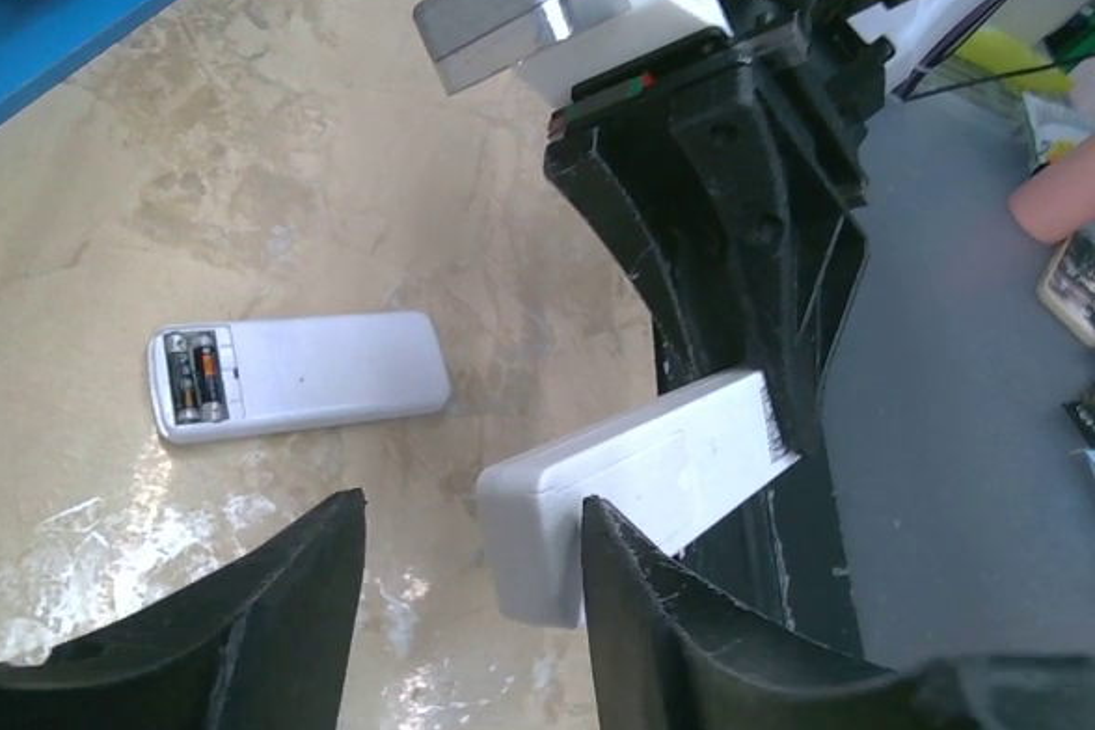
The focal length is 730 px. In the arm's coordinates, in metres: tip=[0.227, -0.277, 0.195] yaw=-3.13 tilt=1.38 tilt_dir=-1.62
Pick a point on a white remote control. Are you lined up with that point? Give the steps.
White remote control: pixel (228, 378)
Going straight down, the gripper lands at: (462, 524)
Offset right in the picture ~ -0.067 m
Offset up in the picture ~ 0.114 m
Picture right, in the arm's axes = (cos(yaw), sin(yaw)) = (cos(-3.13), sin(-3.13)) = (-1.000, -0.012)
Picture up, in the arm's axes = (-sin(yaw), cos(yaw)) = (0.012, -1.000)
Move = offset right * picture right + offset up * picture up = -0.067 * (-1.000, -0.012) + 0.114 * (0.012, -1.000) = (0.068, -0.113) m
Goal = tip + move = (0.227, -0.277) + (0.068, -0.113) = (0.295, -0.390) m
Length of the move = sqrt(0.068**2 + (-0.113)**2) = 0.132 m
Lined up (within 0.02 m)? 0.132 >= 0.02, so no
